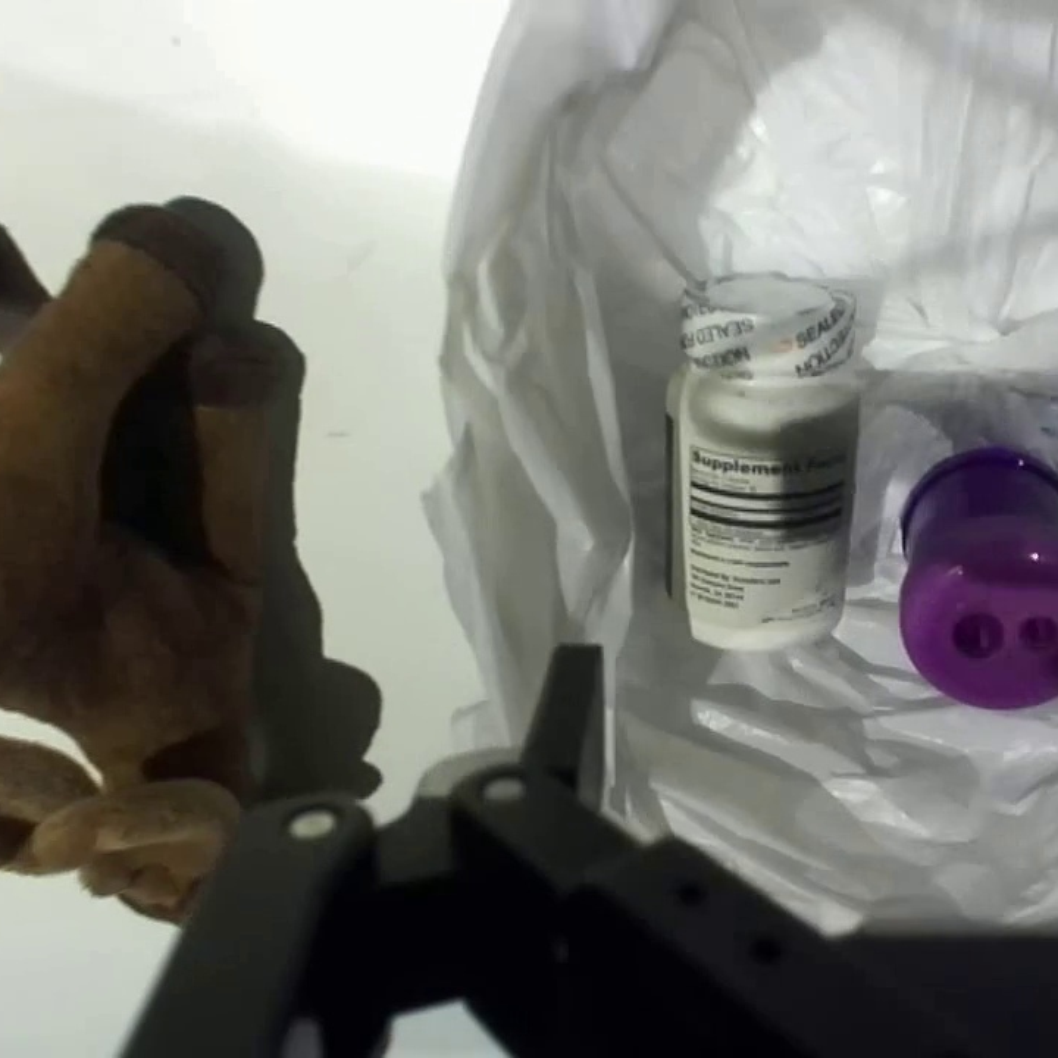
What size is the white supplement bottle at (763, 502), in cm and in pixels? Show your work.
True size ≈ 8.9 cm
Edges: (763, 275), (763, 650)
Size in the image = 650 - 275 = 375 px
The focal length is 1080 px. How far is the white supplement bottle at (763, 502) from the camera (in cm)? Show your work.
Distance = focal length * true size / size in the image = 1080 * 8.9 / 375 = 25.6 cm
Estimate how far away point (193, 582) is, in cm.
29.0
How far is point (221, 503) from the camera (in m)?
0.289
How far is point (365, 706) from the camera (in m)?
0.347
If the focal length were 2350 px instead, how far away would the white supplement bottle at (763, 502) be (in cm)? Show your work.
Distance = focal length * true size / size in the image = 2350 * 8.9 / 375 = 55.8 cm
